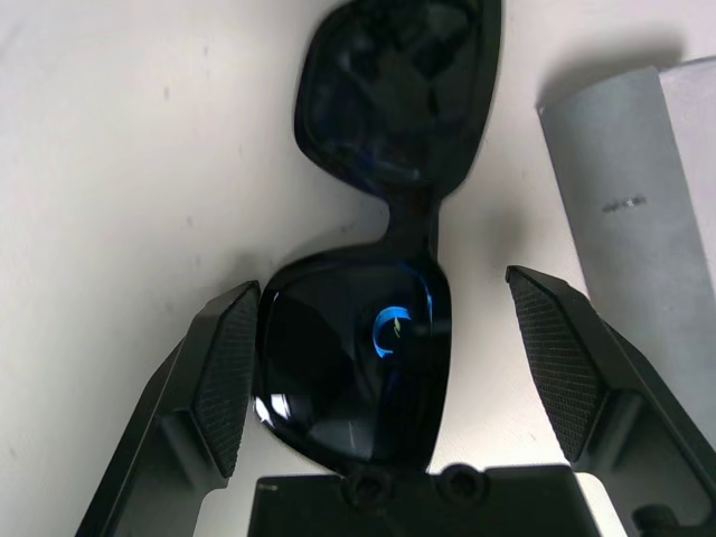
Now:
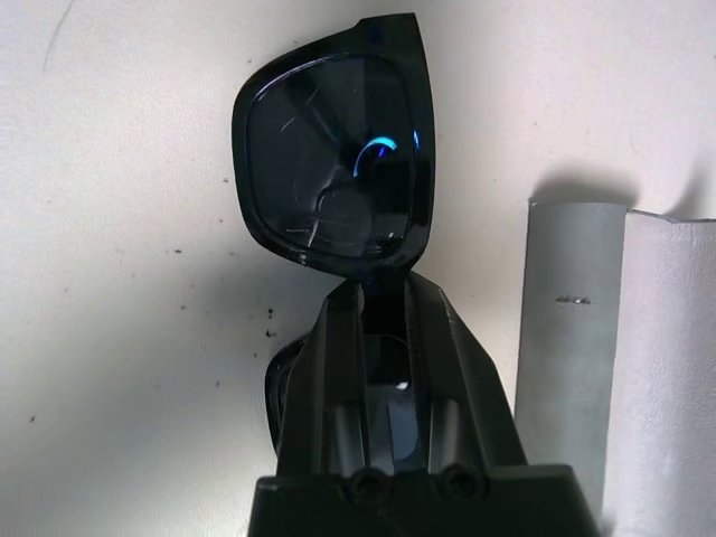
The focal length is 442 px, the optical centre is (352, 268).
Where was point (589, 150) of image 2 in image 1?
[593, 17]
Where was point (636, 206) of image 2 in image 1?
[683, 57]
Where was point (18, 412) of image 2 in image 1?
hidden
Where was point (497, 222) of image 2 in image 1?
[505, 147]
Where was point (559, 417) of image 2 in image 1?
[654, 344]
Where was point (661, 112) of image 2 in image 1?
out of view
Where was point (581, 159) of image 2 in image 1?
[586, 32]
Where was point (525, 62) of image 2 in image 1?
out of view
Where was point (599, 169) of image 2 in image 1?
[615, 34]
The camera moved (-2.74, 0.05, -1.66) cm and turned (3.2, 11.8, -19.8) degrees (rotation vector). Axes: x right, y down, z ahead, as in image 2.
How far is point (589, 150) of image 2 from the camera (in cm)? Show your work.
Match in image 1: (593, 17)
Lens distortion: small
Without the rotation = (593, 17) rotated by (-3.2, -11.8, 19.8) degrees = (539, 140)
Shift in x = 539 − 589 = -50 px
Pixels from centre = 539 − 352 = 187 px
Depth = (focal length × move right − pixels from centre × move ahead) ÷ shift = (442 × (-2.74) − 187 × (-1.66)) ÷ (-50) = (-1211.08 − (-310.42)) ÷ (-50) = -900.66 ÷ (-50) = 18.0 cm
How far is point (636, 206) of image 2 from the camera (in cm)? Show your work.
Match in image 1: (683, 57)
Lens distortion: small
Without the rotation = (683, 57) rotated by (-3.2, -11.8, 19.8) degrees = (594, 202)
Shift in x = 594 − 636 = -42 px
Pixels from centre = 594 − 352 = 242 px
Depth = (focal length × move right − pixels from centre × move ahead) ÷ shift = (442 × (-2.74) − 242 × (-1.66)) ÷ (-42) = (-1211.08 − (-401.72)) ÷ (-42) = -809.36 ÷ (-42) = 19.3 cm
